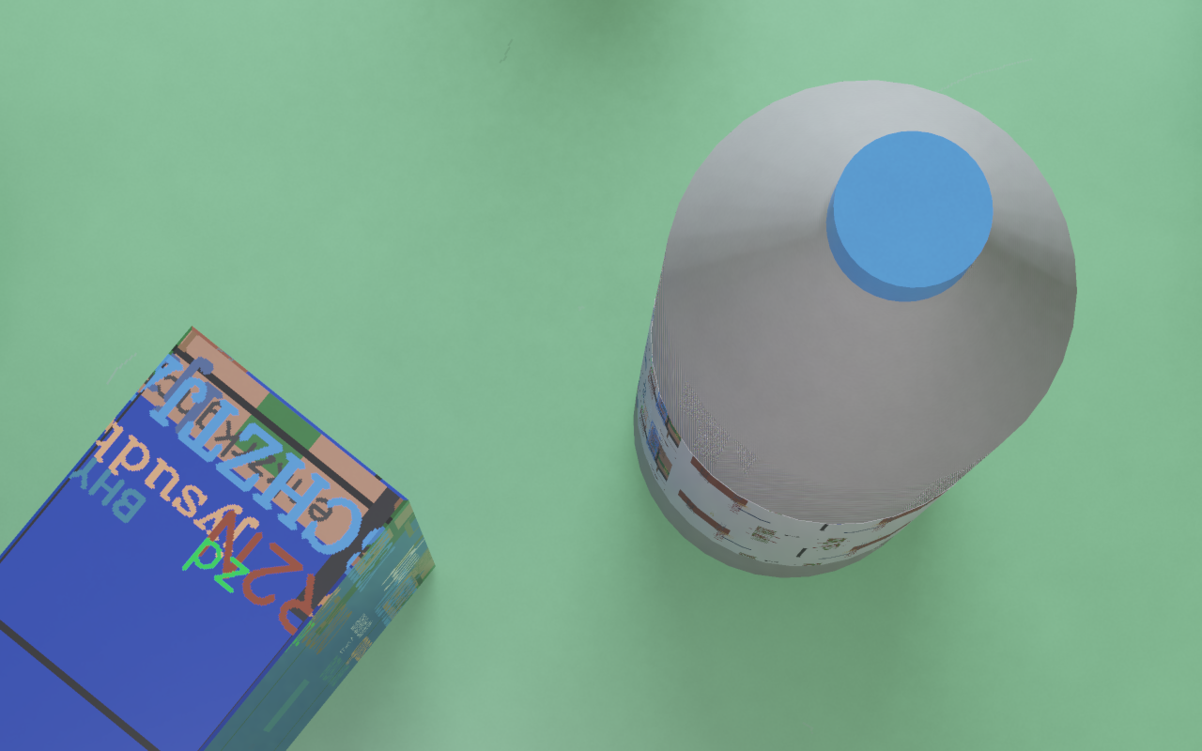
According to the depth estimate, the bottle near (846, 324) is twenty-four inches from the camera.
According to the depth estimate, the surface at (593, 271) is thirty-five inches from the camera.
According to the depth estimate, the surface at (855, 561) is thirty-five inches from the camera.
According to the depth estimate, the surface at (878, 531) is thirty-one inches from the camera.
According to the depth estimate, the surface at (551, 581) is thirty-five inches from the camera.
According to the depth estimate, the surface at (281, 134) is thirty-six inches from the camera.
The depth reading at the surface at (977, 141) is twenty-six inches.
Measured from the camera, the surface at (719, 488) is twenty-nine inches away.
